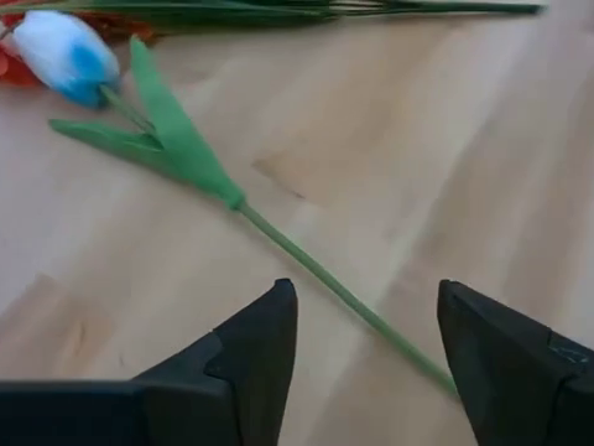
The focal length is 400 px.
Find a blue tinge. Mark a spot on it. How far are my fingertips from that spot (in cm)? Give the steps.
Where the fingertips would meet: at (370, 297), depth ≈ 11.0 cm
Blue tinge: at (84, 74), depth ≈ 18.4 cm
Forward = object depth - fingertip depth = 18.4 - 11.0 = 7.4 cm
Right of the fingertips ≈ -12.5 cm
Down from the fingertips ≈ -9.0 cm
Straight-line distance = √(forward² + right² + down²) = √(7.4² + (-12.5)² + (-9.0)²) = 17.1 cm
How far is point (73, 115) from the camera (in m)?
0.20
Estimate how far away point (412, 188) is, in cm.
20.5
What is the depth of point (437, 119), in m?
0.22
